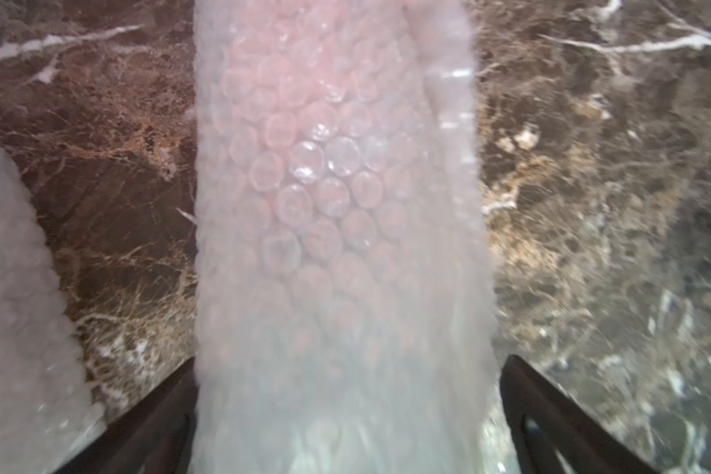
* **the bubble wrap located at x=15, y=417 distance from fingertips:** 12 centimetres
